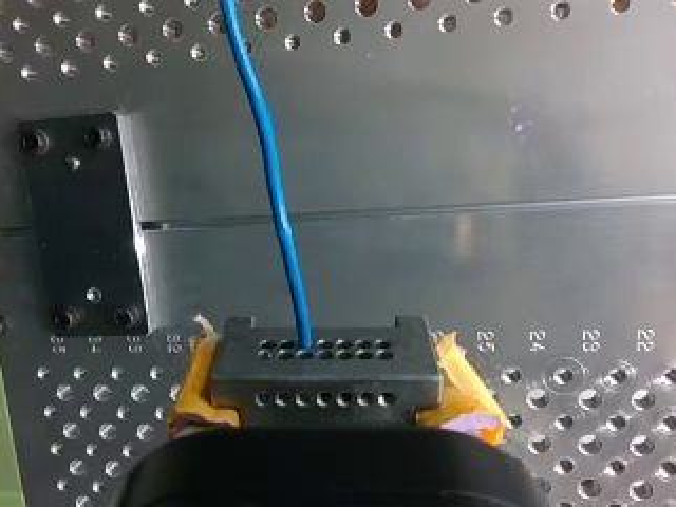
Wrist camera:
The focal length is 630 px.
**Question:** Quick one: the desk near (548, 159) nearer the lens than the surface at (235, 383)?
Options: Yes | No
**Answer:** No

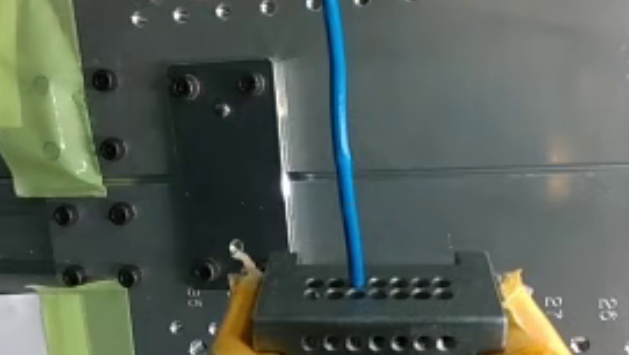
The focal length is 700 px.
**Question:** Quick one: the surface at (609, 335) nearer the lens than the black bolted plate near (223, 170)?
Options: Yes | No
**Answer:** Yes

